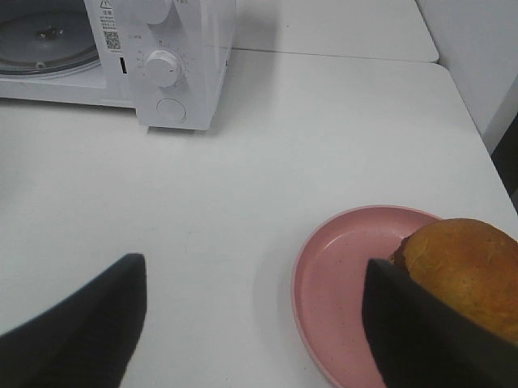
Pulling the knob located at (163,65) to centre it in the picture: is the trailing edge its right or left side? left
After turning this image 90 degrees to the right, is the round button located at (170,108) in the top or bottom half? top
